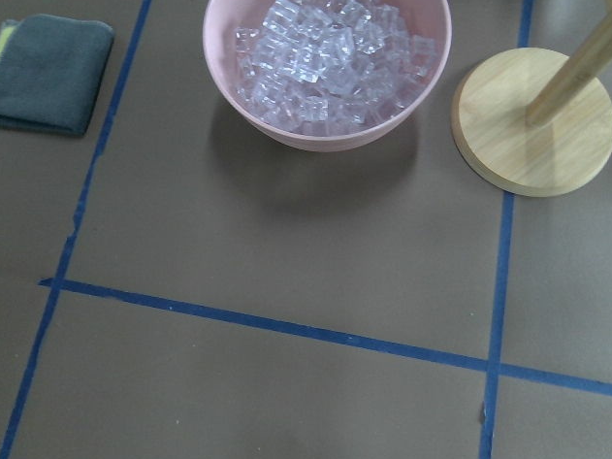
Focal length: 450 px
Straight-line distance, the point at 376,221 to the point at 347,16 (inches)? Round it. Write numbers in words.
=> seven inches
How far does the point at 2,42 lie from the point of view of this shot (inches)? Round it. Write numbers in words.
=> eighteen inches
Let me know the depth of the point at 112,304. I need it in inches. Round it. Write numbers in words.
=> sixteen inches
